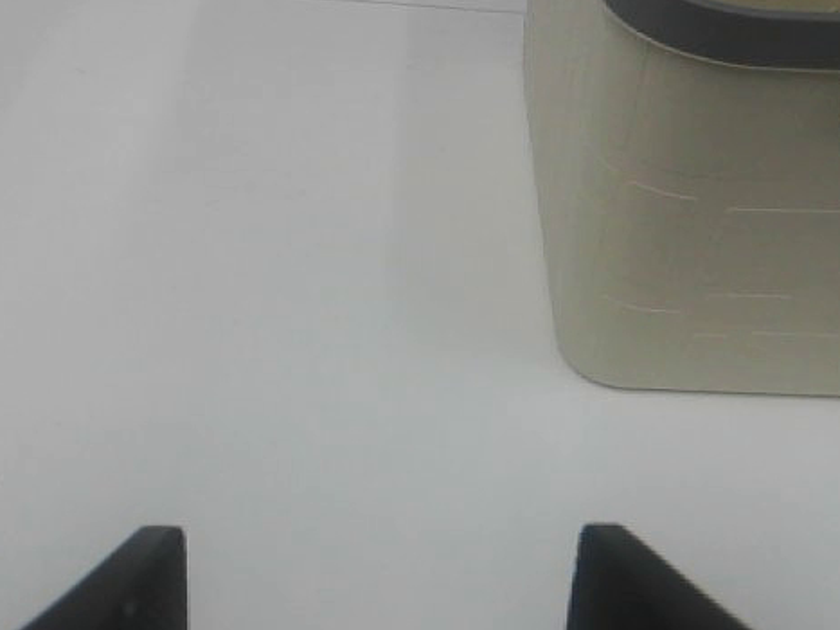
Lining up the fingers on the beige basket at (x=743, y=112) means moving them 134 mm to the right and 38 mm up.
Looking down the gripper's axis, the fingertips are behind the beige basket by 226 mm.
